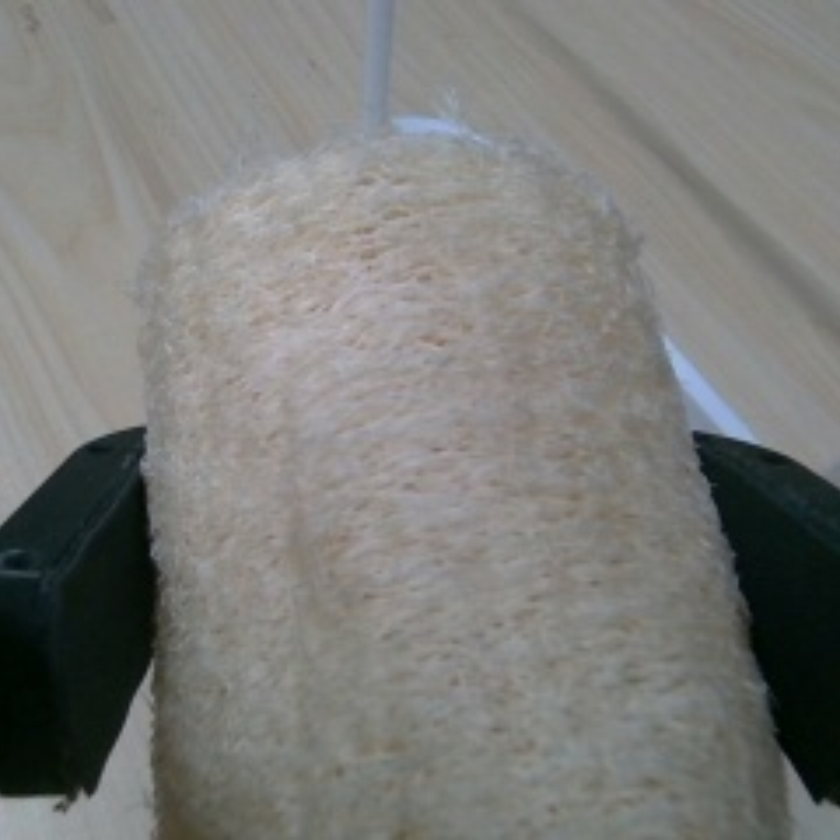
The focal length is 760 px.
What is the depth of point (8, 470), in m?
0.192
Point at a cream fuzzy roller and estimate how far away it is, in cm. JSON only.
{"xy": [456, 666], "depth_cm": 6.1}
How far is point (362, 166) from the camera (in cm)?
7.8
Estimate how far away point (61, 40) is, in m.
0.277
